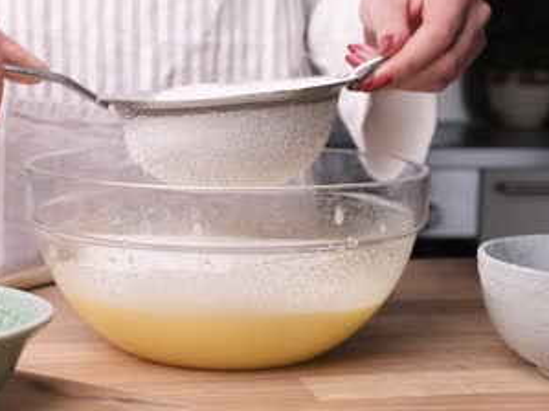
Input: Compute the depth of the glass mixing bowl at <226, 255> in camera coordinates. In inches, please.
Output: 37.9 in
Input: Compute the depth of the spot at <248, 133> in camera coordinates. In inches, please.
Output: 41.4 in
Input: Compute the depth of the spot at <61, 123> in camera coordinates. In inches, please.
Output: 53.3 in
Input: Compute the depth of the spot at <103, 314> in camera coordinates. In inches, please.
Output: 39.3 in
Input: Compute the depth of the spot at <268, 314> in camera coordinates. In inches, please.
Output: 38.2 in
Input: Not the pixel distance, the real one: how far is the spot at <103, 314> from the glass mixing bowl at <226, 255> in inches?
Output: 3.6 in
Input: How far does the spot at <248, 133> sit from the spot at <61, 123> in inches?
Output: 13.2 in
